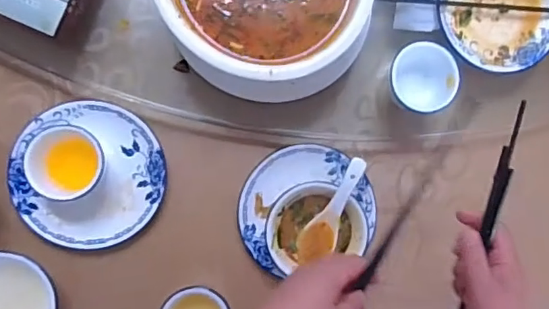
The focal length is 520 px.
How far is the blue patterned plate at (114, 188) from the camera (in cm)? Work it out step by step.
Edge pixels: (6, 175), (167, 175)
Real size ≈ 18.3 cm
Size in the image = 167 - 6 = 161 px
Depth = focal length * real size / size in the image = 520 * 18.3 / 161 = 59.1 cm
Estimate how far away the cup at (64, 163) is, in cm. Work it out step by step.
Edge pixels: (23, 162), (104, 162)
Real size ≈ 8.7 cm
Size in the image = 104 - 23 = 81 px
Depth = focal length * real size / size in the image = 520 * 8.7 / 81 = 55.9 cm
